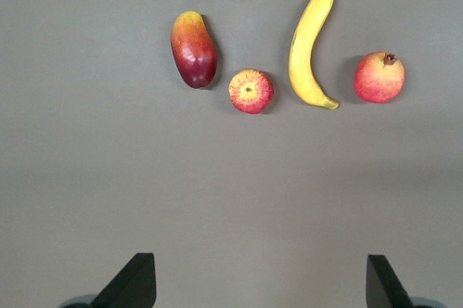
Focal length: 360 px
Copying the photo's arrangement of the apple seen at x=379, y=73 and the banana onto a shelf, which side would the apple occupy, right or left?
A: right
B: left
A: right
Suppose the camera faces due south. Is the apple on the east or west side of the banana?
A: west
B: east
A: west
